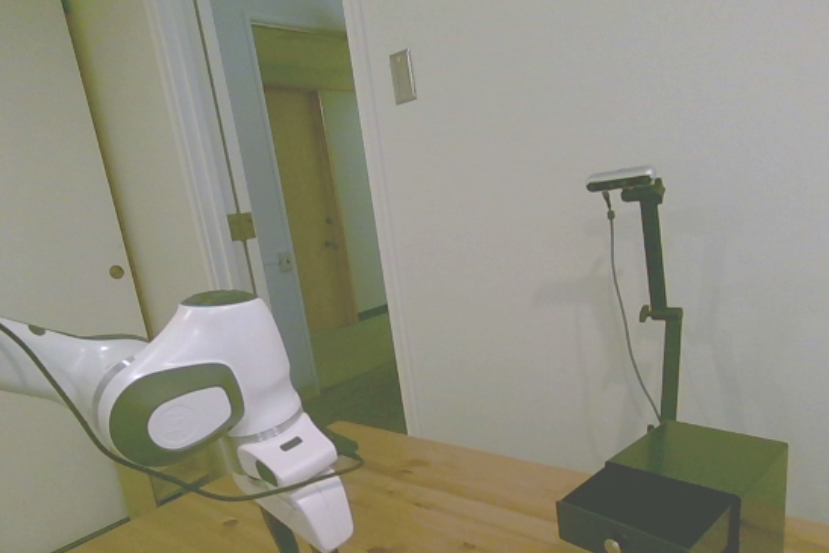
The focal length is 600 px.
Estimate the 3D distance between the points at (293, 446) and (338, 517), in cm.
8.2
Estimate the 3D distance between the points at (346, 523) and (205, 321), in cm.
23.5
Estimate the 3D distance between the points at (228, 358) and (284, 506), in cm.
17.7
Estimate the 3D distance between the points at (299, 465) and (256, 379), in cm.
9.0
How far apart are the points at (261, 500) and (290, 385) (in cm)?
15.7
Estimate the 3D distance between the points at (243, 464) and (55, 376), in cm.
18.6
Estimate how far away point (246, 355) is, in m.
0.551
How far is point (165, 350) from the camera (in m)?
0.518
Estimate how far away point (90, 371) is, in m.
0.554
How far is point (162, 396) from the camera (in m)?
0.492
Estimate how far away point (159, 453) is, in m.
0.503
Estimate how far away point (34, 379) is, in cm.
53.2
